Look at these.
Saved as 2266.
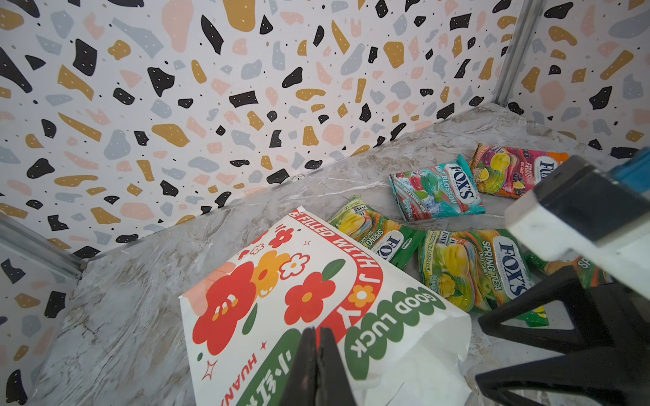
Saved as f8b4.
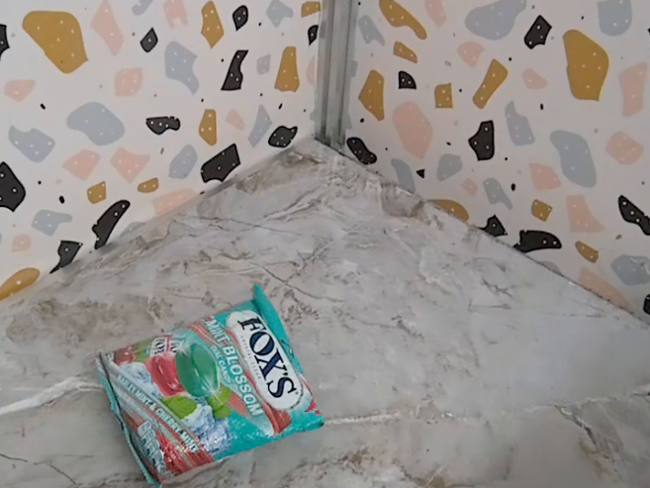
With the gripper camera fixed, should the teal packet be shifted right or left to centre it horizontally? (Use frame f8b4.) Right
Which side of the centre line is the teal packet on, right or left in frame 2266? Right
